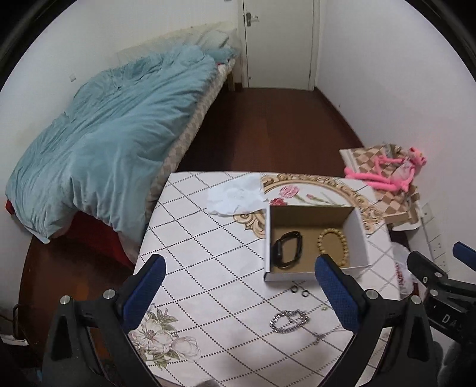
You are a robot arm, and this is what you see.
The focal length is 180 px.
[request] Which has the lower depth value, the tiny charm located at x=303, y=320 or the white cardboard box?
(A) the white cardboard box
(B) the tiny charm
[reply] (B) the tiny charm
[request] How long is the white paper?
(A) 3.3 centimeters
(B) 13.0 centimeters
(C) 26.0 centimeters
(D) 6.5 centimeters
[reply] (B) 13.0 centimeters
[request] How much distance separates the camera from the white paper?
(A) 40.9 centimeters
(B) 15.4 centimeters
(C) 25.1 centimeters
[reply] (A) 40.9 centimeters
